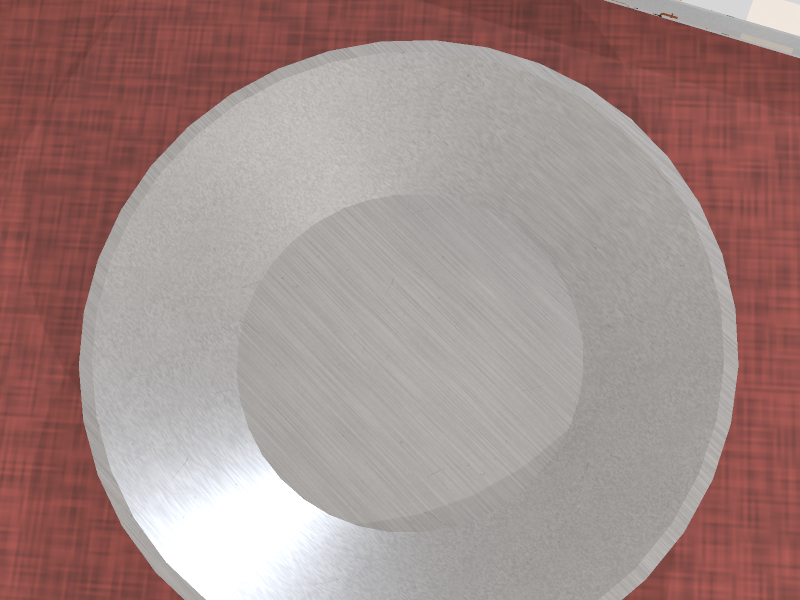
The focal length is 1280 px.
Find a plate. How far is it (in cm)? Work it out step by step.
Location: (409, 339)
Edge pixels: (83, 319), (735, 319)
Span in the image = 735 - 83 = 652 px
Real span ~ 14.3 cm
Depth = focal length * real span / span in the image = 1280 * 14.3 / 652 = 28.1 cm
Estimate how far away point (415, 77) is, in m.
0.301
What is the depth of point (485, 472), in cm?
28.8
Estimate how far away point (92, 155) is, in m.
0.323
